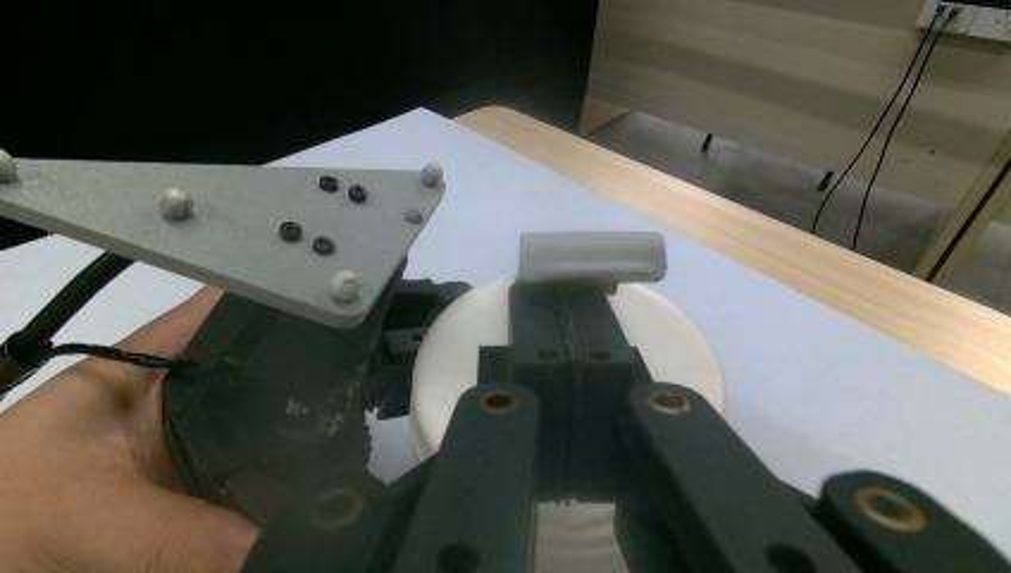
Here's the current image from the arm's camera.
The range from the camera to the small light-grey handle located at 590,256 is 4.0in.
